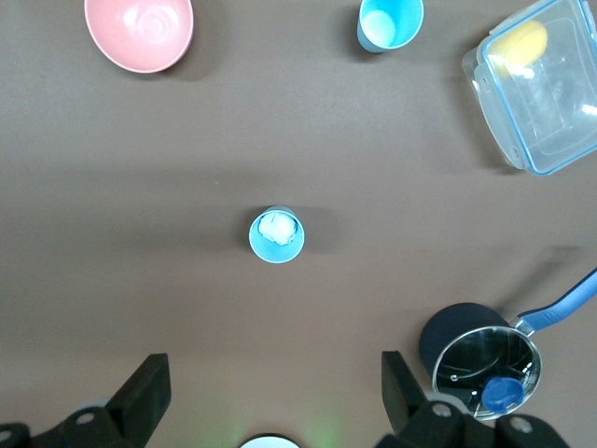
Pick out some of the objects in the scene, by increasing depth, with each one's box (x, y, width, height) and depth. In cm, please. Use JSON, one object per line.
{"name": "yellow lemon", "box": [489, 21, 59, 55], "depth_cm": 47.1}
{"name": "clear plastic food container", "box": [463, 0, 134, 175], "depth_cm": 48.5}
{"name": "pink bowl", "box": [85, 0, 108, 73], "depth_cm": 49.4}
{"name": "small blue cup", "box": [357, 0, 66, 53], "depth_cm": 50.2}
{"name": "blue plastic cap", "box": [481, 377, 43, 37], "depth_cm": 53.4}
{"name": "small blue cup", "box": [249, 205, 56, 59], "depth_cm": 54.6}
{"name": "dark blue saucepan", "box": [419, 269, 178, 151], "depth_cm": 61.0}

